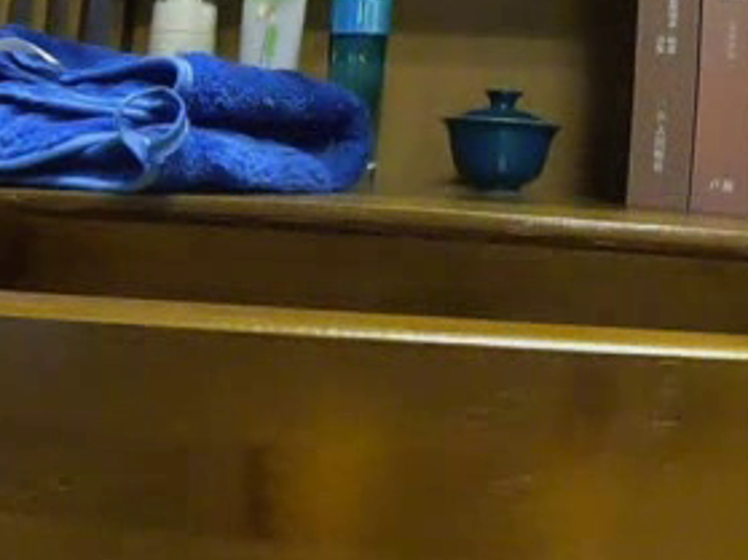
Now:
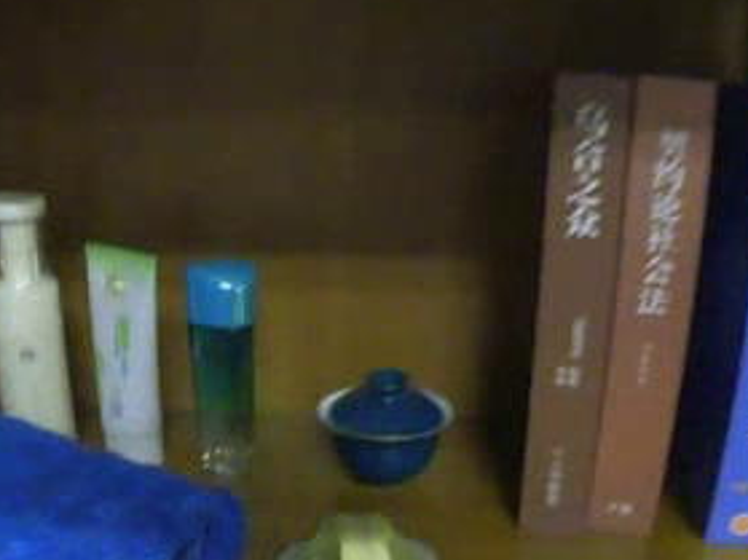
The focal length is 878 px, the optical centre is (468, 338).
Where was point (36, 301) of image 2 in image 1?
[196, 14]
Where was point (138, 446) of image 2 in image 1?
hidden
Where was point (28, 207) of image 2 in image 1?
out of view
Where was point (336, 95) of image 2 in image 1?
out of view
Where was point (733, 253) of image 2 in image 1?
out of view
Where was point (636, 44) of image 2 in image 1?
out of view
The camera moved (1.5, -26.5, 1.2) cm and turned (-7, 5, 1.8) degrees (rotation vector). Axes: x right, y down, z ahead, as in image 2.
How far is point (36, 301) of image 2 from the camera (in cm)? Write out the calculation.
Same point in image 1: (196, 14)
Lens distortion: too large to triangulate
Depth by eye ≈ 44.9 cm
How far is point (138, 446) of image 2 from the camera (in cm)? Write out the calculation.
Same point in image 1: hidden, so can't triangulate
Depth by eye ≈ 49.4 cm
